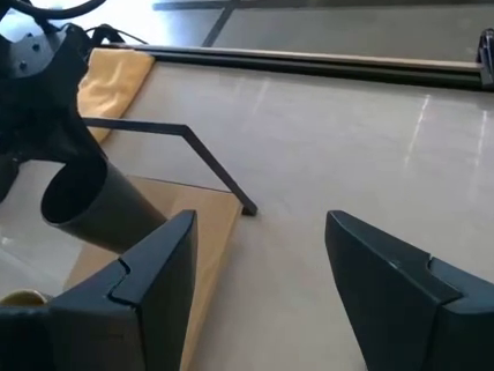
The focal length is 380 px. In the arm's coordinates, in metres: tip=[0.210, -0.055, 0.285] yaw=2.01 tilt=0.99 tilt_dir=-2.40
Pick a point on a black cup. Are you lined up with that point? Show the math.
Black cup: pixel (95, 207)
Going straight down, the gripper lands at: (386, 344)
Gap right in the picture ≈ -0.200 m
Gap up in the picture ≈ 0.098 m
Picture right, in the arm's axes = (cos(yaw), sin(yaw)) = (cos(2.01), sin(2.01)) = (-0.425, 0.905)
Picture up, in the arm's axes = (-sin(yaw), cos(yaw)) = (-0.905, -0.425)
Move = gap right · picture right + gap up · picture up = -0.200 · (-0.425, 0.905) + 0.098 · (-0.905, -0.425) = (-0.004, -0.223) m
New position = tip + move = (0.210, -0.055) + (-0.004, -0.223) = (0.206, -0.278) m
Distance to move = √((-0.004)² + (-0.223)²) = 0.223 m
Lined up (within 0.02 m)? 0.223 ≥ 0.02, so no
